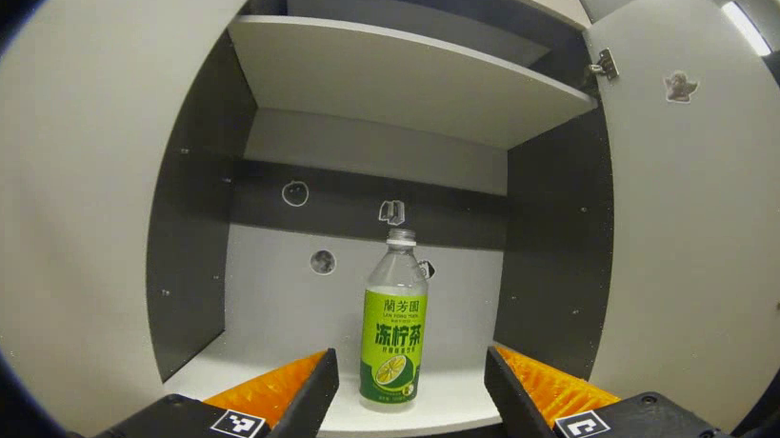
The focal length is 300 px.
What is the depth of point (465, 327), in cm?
50.7
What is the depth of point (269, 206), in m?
0.424
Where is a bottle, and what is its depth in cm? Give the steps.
Position in the image: (397, 287)
Opposite edges: (364, 314), (424, 318)
Size in pixels = sqrt((424 - 364)**2 + (318 - 314)**2) = 60 px
True size ~ 5.2 cm
Depth = focal length * true size / size in pixels = 300 * 5.2 / 60 = 26.0 cm
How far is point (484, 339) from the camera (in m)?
0.516
